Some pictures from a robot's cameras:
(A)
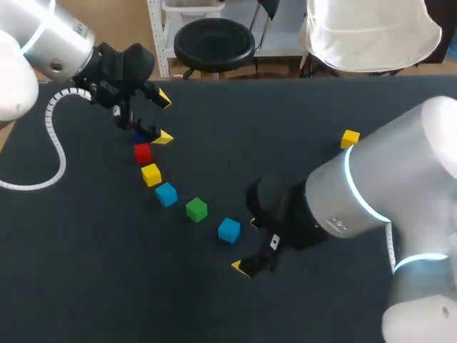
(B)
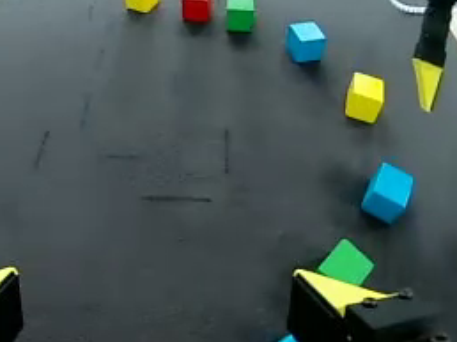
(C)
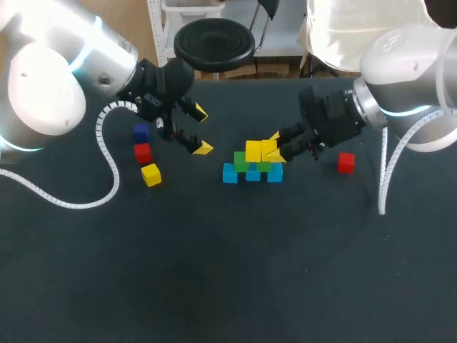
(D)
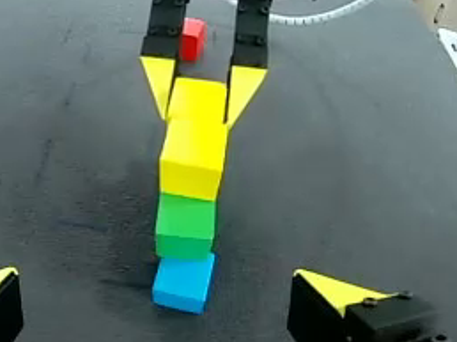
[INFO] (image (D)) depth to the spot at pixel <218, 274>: 9.5 in
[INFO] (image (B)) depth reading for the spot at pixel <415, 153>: 12.8 in
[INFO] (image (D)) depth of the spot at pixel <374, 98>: 14.6 in
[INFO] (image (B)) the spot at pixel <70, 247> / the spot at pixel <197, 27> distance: 11.0 in
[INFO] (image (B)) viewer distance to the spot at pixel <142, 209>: 11.0 in
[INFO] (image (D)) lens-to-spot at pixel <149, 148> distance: 11.5 in
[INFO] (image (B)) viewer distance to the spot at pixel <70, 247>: 10.2 in
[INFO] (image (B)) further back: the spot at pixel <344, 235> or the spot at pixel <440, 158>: The spot at pixel <440, 158>
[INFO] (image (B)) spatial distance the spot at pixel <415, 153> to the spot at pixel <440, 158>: 1.2 in
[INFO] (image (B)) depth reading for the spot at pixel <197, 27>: 15.9 in
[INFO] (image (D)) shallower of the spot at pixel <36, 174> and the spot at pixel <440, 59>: The spot at pixel <36, 174>
